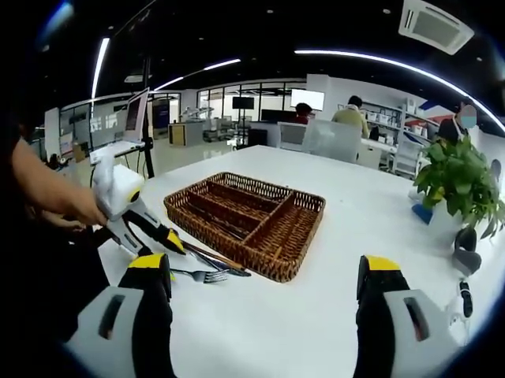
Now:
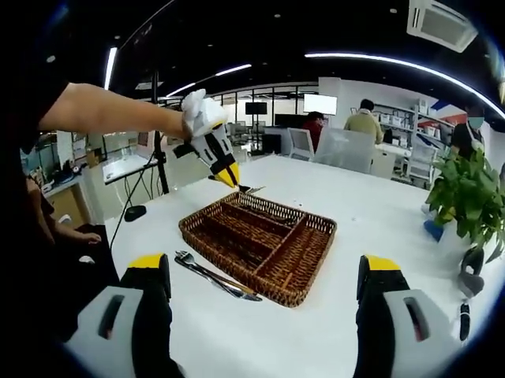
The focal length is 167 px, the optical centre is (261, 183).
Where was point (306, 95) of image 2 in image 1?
[294, 90]
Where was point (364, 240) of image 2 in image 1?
[353, 221]
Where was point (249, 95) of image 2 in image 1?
[237, 91]
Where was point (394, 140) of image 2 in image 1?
[380, 137]
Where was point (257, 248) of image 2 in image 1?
[244, 222]
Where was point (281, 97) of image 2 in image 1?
[268, 93]
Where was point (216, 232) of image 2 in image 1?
[202, 210]
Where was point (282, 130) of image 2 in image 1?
[269, 125]
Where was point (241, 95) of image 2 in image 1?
[228, 91]
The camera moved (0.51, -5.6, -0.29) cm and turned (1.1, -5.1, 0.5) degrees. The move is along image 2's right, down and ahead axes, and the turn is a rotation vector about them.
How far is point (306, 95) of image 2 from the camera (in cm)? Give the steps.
In image 1: (294, 90)
Lens distortion: too large to triangulate
Depth by eye ≈ 290.1 cm
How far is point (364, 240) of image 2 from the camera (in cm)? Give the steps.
In image 1: (353, 221)
Lens distortion: too large to triangulate
Depth by eye ≈ 41.8 cm
